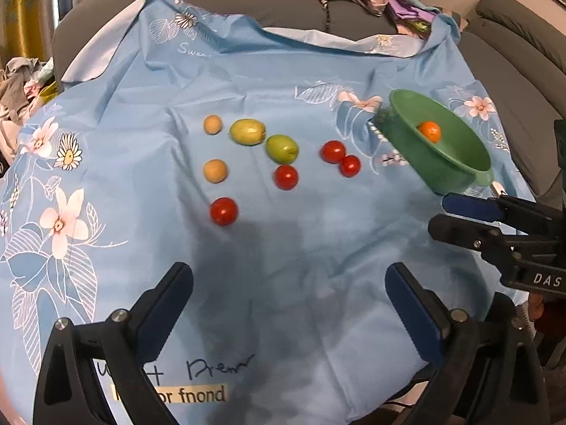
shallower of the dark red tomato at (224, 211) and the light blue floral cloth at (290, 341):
the light blue floral cloth
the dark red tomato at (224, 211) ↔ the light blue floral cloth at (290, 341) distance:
0.13 m
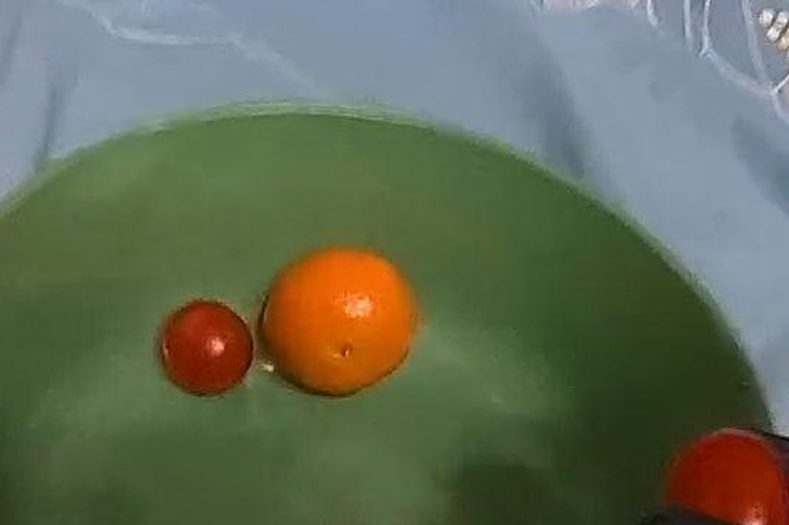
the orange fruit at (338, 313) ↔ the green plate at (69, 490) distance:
0.09 m
